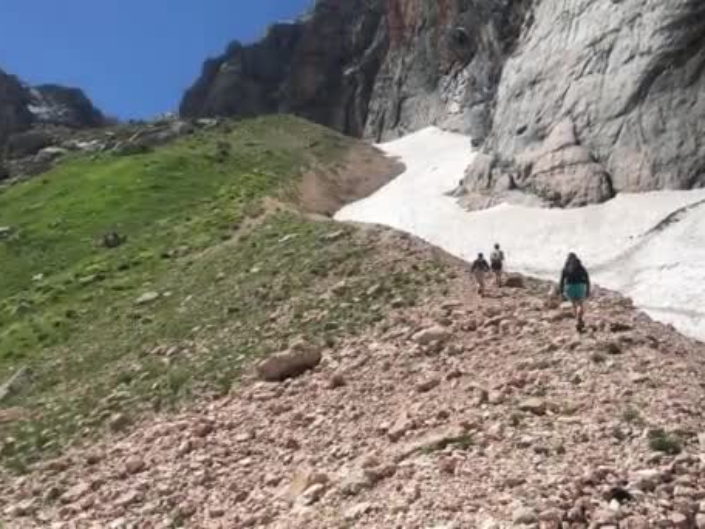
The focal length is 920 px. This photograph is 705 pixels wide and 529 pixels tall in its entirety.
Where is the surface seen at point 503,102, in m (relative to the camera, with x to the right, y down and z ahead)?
(9.48, -10.16, 57.66)

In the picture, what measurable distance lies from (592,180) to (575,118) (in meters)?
5.00

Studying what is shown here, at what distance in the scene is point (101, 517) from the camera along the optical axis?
54.5 ft

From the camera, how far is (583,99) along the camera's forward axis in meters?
48.9

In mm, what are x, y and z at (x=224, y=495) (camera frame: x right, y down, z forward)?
(-2182, 3960, 15898)

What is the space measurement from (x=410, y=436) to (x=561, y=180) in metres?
33.0

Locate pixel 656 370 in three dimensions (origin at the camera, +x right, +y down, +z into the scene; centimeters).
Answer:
(561, 196, 1683)

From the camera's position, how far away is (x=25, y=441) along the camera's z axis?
22.1m

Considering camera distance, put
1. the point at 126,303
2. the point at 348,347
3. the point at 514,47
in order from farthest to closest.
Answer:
the point at 514,47
the point at 126,303
the point at 348,347

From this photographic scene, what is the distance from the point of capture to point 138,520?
52.5 feet

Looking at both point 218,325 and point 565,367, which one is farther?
point 218,325

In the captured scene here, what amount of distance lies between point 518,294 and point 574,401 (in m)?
9.13

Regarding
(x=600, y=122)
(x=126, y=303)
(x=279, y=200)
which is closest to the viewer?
(x=126, y=303)

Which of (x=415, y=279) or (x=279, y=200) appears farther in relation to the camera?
(x=279, y=200)

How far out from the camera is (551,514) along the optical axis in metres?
11.6

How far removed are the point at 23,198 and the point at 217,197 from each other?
2044 centimetres

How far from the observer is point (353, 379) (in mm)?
19812

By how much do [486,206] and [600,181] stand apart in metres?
7.35

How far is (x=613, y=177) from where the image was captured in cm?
4465

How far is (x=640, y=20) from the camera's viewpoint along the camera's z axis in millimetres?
48422

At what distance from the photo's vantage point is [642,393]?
15.7 metres

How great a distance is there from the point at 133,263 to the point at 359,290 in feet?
70.3

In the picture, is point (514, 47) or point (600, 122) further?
point (514, 47)
